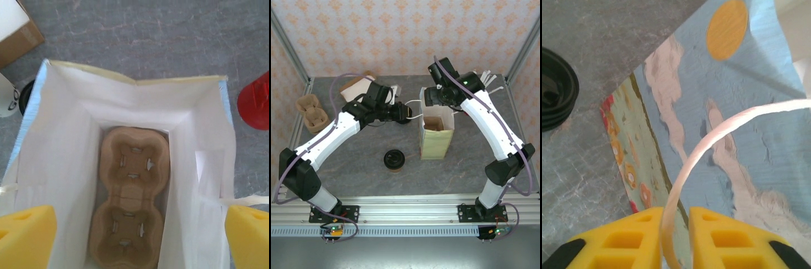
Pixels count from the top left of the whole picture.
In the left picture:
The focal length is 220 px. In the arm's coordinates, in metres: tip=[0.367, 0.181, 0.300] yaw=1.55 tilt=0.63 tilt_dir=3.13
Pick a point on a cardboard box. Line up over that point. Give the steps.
Cardboard box: pixel (3, 28)
Where the gripper would land: (141, 182)
Error right in the picture ≈ -0.248 m
Error up in the picture ≈ 0.269 m
Picture right, in the arm's axes = (cos(yaw), sin(yaw)) = (cos(1.55), sin(1.55)) = (0.021, 1.000)
Picture up, in the arm's axes = (-sin(yaw), cos(yaw)) = (-1.000, 0.021)
Move = error right · picture right + error up · picture up = -0.248 · (0.021, 1.000) + 0.269 · (-1.000, 0.021) = (-0.274, -0.242) m
New position = tip + move = (0.367, 0.181) + (-0.274, -0.242) = (0.093, -0.061) m
Distance to move = √((-0.274)² + (-0.242)²) = 0.366 m
Lined up before moving (within 0.02 m)? 0.366 ≥ 0.02, so no
